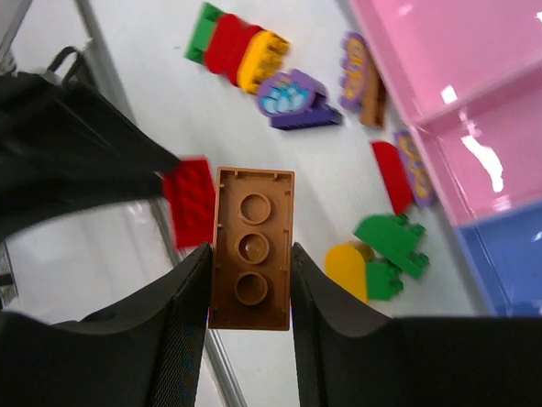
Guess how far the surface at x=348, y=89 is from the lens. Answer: 12.2 inches
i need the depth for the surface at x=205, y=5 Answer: 15.6 inches
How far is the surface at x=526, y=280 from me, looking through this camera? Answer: 10.4 inches
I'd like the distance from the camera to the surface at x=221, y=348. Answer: 17.4 inches
